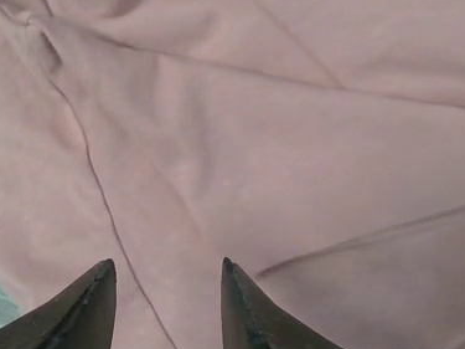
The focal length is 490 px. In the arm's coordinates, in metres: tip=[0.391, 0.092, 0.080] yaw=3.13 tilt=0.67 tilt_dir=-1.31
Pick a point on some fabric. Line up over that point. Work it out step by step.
Fabric: pixel (320, 102)
Going straight down, the gripper lands at: (202, 223)
Offset right in the image ~ 0.045 m
Offset up in the image ~ 0.050 m
Image right, in the arm's axes = (cos(yaw), sin(yaw)) = (cos(3.13), sin(3.13)) = (-1.000, 0.012)
Image up, in the arm's axes = (-sin(yaw), cos(yaw)) = (-0.012, -1.000)
Move = offset right * image right + offset up * image up = 0.045 * (-1.000, 0.012) + 0.050 * (-0.012, -1.000) = (-0.046, -0.049) m
Target = tip + move = (0.391, 0.092) + (-0.046, -0.049) = (0.345, 0.043) m
Distance to move = sqrt((-0.046)**2 + (-0.049)**2) = 0.067 m
Lined up before moving (within 0.02 m)? 0.067 >= 0.02, so no
